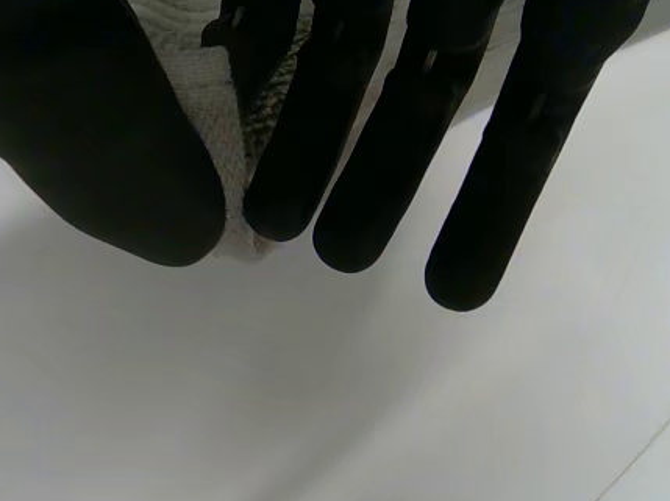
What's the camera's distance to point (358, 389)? 22.7 cm.
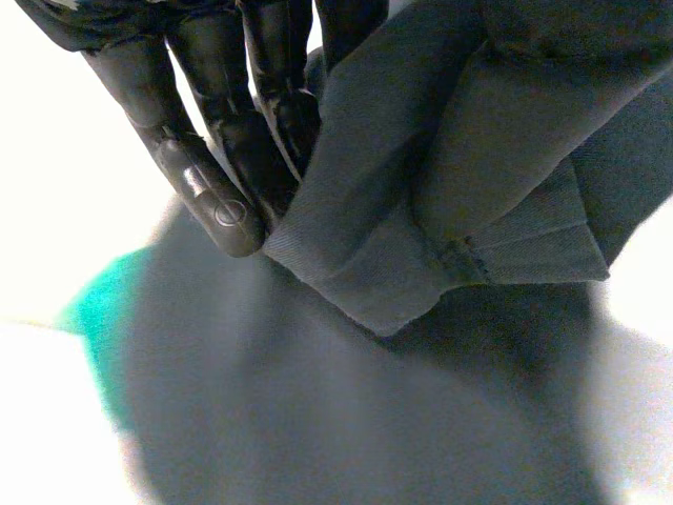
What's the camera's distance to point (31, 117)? 46.0 cm.
